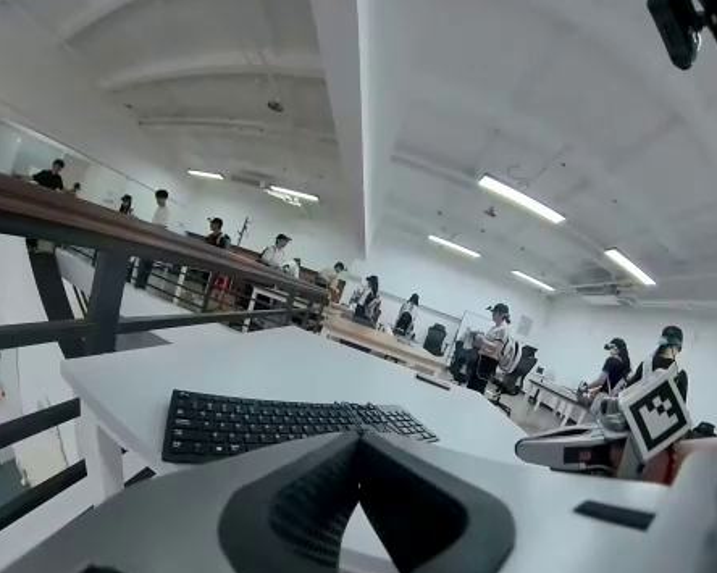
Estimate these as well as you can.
<question>Give the depth of the spot at pixel (482,299) relative to the camera.</question>
<answer>approx. 5.85 m</answer>
<question>How far off is the spot at pixel (339,255) from whoever took this picture?</question>
<answer>approx. 5.92 m</answer>
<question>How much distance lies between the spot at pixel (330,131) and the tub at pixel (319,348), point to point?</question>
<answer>I don't see the tub anywhere in the frame.</answer>
<question>Is the camera more than 0.6 m away from the keyboard at pixel (276,423)? Write 1 for yes and 0 for no.</question>
<answer>0</answer>
